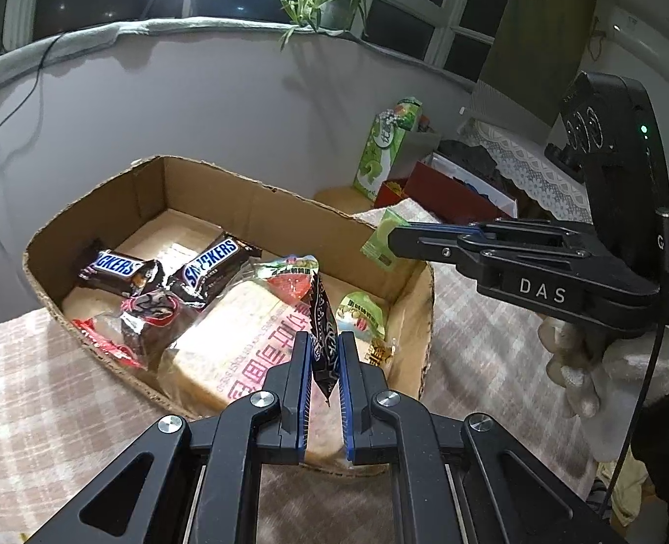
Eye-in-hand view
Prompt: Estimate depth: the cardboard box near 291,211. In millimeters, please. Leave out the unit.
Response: 233

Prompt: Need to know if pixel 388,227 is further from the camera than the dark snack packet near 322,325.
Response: yes

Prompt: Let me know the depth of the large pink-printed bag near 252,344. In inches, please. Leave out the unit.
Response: 5.9

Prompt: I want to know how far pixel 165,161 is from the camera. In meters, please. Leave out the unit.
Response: 0.231

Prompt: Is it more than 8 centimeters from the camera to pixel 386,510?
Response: yes

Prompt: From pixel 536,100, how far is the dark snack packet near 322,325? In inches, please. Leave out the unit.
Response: 68.8

